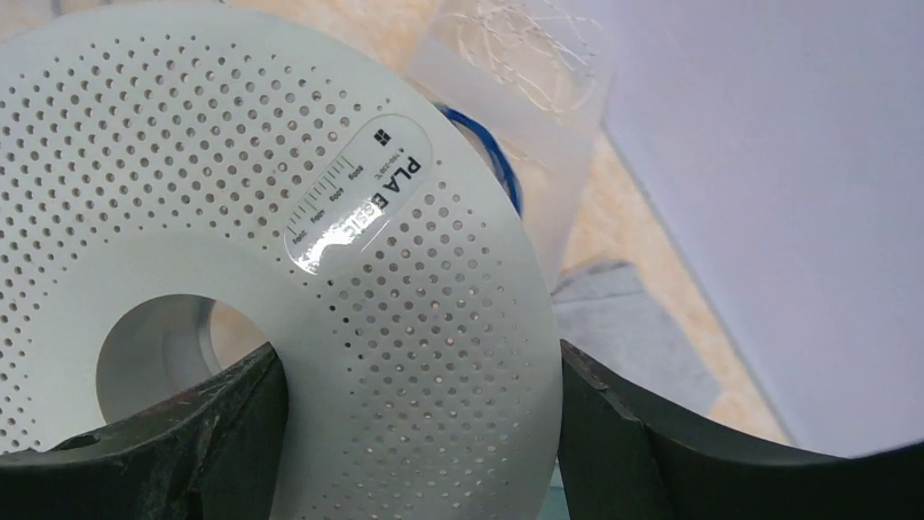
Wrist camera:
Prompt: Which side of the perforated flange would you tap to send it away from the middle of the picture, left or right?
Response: right

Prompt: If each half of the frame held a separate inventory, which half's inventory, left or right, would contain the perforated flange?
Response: left

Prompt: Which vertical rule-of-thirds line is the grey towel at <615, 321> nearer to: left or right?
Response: right

